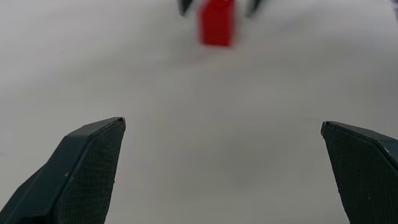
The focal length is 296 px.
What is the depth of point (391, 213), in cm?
6.6
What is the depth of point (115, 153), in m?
0.093
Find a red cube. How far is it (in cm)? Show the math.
Position in the image: (217, 18)
Opposite edges: (199, 20), (234, 20)
Span in pixels = 234 - 199 = 35 px
Actual span ~ 3.4 cm
Distance = focal length * actual span / span in pixels = 296 * 3.4 / 35 = 28.8 cm
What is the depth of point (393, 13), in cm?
32.4
